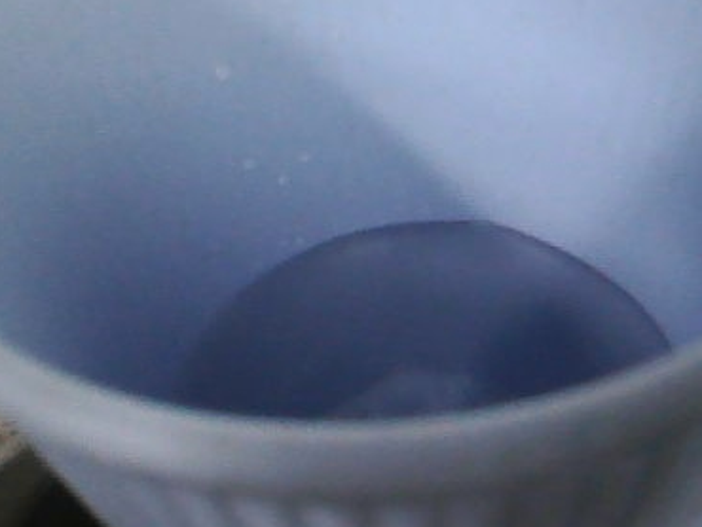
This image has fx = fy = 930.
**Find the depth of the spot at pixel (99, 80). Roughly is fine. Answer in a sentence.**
The camera is separated from the spot at pixel (99, 80) by 10 cm.

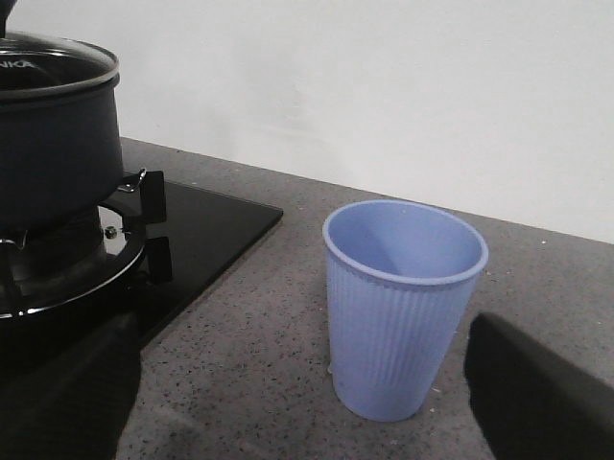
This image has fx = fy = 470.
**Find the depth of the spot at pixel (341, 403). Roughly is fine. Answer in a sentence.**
The camera is separated from the spot at pixel (341, 403) by 28 cm.

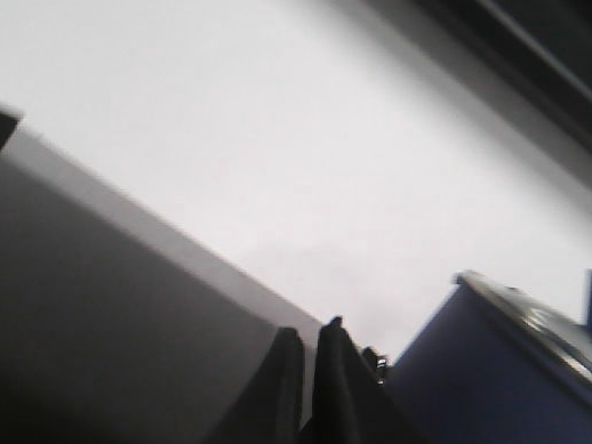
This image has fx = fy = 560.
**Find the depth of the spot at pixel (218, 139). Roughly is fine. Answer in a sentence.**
The camera is separated from the spot at pixel (218, 139) by 54 cm.

